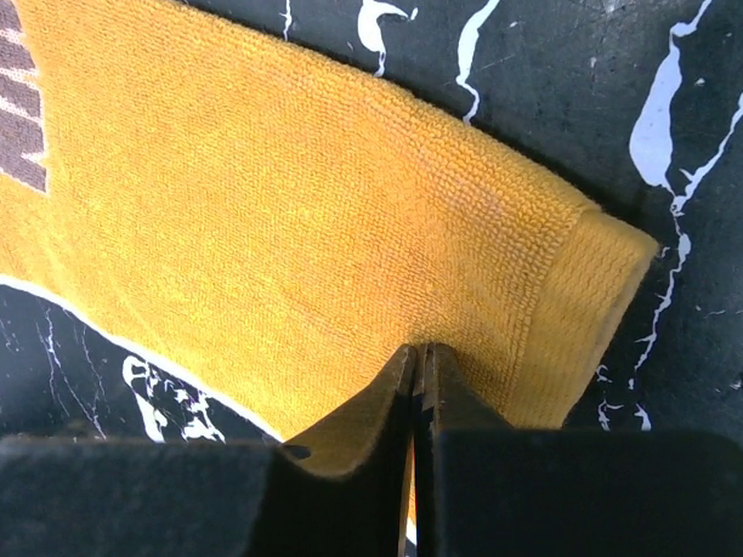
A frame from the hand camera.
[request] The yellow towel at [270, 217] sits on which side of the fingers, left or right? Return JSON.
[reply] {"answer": "left"}
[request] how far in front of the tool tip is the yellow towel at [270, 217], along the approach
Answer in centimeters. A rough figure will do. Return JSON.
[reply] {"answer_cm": 3}
